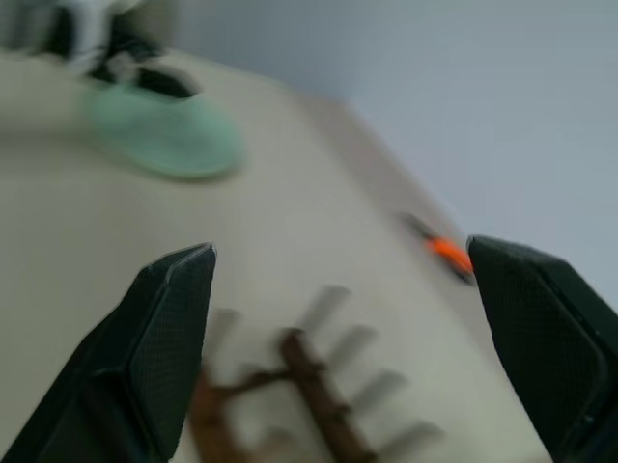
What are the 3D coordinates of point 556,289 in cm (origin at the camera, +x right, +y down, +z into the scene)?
(4.6, 1.1, 6.9)

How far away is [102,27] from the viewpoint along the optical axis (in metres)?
0.300

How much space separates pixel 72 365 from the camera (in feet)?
0.193

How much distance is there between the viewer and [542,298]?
7.1 cm

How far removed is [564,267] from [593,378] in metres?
0.021

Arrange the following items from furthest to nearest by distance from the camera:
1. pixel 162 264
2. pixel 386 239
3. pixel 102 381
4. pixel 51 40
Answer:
pixel 386 239, pixel 51 40, pixel 162 264, pixel 102 381

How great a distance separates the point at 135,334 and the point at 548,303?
73 millimetres

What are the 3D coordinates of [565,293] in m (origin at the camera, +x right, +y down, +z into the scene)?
(0.047, 0.011, 0.067)

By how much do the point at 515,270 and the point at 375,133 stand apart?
797mm

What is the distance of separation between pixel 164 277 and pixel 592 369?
0.076 meters

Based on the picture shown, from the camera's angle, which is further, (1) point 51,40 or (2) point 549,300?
(1) point 51,40

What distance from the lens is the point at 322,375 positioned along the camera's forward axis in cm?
32.8

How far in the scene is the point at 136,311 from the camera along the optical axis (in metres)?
0.066

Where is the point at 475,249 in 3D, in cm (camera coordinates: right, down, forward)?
(4.5, 0.5, 9.9)

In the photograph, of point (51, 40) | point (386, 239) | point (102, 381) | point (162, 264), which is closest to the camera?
point (102, 381)

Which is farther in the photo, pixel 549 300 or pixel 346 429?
pixel 346 429

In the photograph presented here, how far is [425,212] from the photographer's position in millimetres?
703

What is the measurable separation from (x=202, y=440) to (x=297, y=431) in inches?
3.31

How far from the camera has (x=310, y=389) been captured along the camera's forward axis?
31.5cm

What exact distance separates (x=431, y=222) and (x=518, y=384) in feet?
2.065

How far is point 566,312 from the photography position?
0.066 m

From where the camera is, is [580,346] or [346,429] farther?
[346,429]

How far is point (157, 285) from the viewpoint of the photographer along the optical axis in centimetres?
7.1
